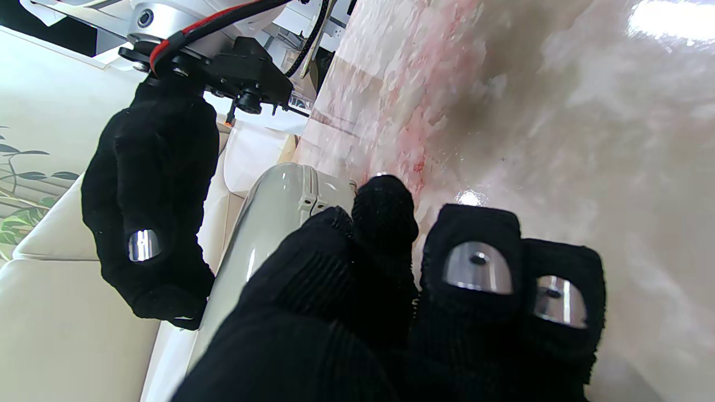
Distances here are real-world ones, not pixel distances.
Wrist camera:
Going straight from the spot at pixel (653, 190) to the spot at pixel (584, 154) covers 3.0 cm.
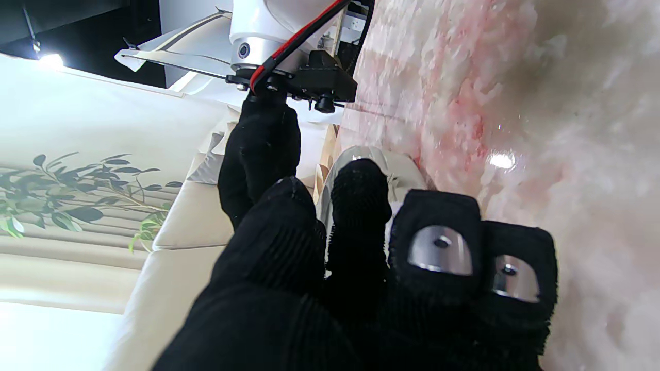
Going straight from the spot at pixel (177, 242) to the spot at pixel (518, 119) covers 64.0 cm.
